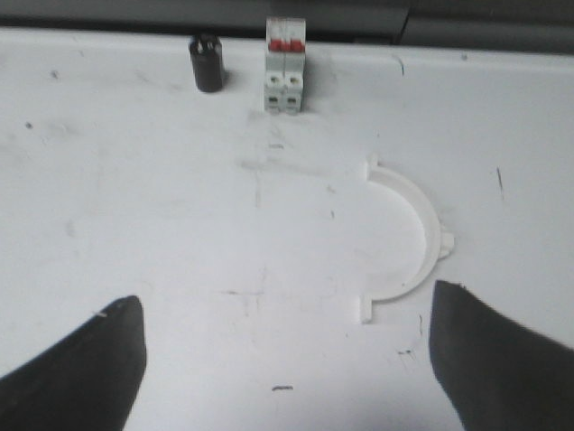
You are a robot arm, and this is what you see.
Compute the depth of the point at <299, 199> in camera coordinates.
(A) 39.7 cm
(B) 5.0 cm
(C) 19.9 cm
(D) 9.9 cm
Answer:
A
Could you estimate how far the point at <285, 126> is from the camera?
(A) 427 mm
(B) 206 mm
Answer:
A
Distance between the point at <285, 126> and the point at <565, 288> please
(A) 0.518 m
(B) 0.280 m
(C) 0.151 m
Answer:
B
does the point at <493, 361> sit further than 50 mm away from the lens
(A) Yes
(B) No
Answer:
A
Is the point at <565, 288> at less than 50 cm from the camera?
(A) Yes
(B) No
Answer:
A
